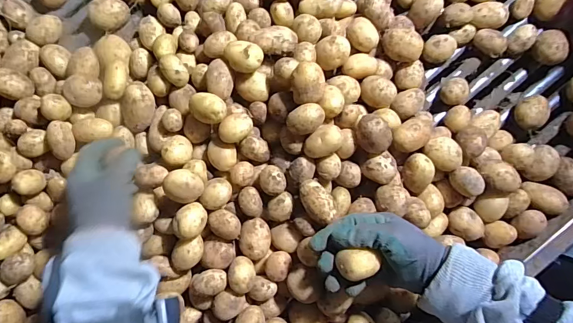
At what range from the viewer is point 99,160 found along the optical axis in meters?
0.442

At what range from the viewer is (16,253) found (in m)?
0.478

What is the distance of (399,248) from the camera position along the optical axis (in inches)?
16.07

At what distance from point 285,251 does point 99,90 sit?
357 millimetres

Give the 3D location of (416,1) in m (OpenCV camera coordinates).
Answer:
(0.190, -0.236, 0.567)

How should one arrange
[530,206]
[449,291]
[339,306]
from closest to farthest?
[449,291] → [339,306] → [530,206]

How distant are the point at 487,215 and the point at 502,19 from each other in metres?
0.285

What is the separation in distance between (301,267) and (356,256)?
0.099 m

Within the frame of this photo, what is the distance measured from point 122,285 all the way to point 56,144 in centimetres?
24.9

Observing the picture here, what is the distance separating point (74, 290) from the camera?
0.333 meters

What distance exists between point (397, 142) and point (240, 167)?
212mm

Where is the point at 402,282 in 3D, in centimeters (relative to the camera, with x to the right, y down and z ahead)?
(13.2, 13.9, 42.7)

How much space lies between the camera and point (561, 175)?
1.829 feet

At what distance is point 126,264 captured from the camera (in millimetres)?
359

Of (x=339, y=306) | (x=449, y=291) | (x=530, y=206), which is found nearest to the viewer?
(x=449, y=291)

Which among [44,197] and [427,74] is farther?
[427,74]

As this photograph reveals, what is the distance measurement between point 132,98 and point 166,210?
0.544ft

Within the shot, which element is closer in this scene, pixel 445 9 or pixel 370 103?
pixel 370 103

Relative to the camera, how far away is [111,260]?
0.350 m

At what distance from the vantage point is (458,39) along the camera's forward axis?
591mm

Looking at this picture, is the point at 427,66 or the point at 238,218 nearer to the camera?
the point at 238,218

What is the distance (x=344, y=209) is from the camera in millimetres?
494

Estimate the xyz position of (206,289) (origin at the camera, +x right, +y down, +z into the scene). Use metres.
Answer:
(-0.107, 0.171, 0.476)
